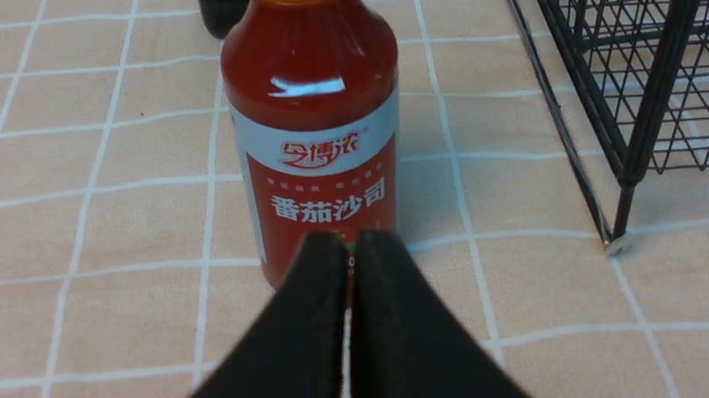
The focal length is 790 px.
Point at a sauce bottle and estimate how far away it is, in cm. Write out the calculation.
Pixel: (311, 100)
Endpoints: (226, 38), (369, 9)
Size in pixels = √((369 - 226)² + (38 - 9)²) = 146 px
Actual size ≈ 3.9 cm
Depth = focal length · actual size / size in pixels = 790 · 3.9 / 146 = 21.1 cm
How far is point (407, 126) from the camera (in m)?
0.334
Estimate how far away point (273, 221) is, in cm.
23.4
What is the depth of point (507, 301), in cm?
26.9
